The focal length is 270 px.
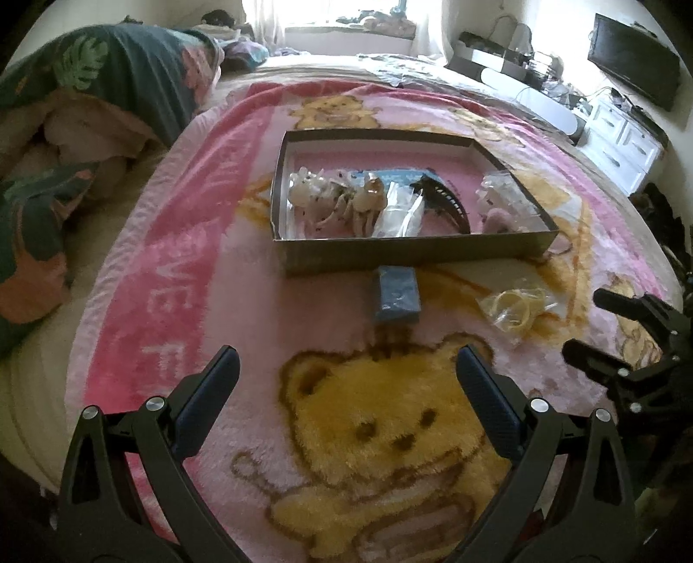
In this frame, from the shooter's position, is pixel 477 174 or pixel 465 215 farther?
pixel 477 174

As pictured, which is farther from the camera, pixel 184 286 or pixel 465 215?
pixel 465 215

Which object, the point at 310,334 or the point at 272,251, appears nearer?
the point at 310,334

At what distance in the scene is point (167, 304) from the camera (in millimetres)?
191

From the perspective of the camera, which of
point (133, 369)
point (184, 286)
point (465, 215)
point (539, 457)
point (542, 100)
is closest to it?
point (539, 457)

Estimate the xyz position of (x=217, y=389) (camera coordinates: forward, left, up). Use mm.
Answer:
(85, 48, -42)

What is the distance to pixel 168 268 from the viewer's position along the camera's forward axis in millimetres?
216

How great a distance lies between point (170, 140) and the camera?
0.316 m

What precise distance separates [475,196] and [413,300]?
0.215m

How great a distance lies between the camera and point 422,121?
479 mm

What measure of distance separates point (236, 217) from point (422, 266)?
0.197 m

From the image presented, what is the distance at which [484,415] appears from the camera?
3.05 inches

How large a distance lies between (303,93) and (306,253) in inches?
21.40

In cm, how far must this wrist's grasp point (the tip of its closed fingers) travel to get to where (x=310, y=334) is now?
6.0

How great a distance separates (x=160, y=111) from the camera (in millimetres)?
277

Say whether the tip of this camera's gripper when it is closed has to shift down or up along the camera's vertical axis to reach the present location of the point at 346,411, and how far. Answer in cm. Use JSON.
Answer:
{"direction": "down", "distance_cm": 4.9}

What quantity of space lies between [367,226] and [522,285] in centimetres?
16.7

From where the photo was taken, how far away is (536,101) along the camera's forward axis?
4.087 feet

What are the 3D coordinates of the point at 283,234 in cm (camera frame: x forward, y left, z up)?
(22.8, 5.6, 3.7)

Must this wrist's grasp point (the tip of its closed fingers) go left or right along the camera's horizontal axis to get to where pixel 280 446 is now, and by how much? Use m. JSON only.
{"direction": "left", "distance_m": 0.040}

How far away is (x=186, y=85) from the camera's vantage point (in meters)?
0.315

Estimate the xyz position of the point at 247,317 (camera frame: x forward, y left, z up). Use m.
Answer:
(0.190, 0.074, -0.031)

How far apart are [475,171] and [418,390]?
0.339 m

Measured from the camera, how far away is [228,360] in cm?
9.7

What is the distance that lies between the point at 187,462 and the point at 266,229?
0.712ft

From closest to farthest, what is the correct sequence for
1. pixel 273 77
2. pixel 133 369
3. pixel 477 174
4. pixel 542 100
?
pixel 133 369 → pixel 477 174 → pixel 273 77 → pixel 542 100

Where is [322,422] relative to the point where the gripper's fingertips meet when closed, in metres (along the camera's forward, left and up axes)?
(0.015, 0.014, -0.055)
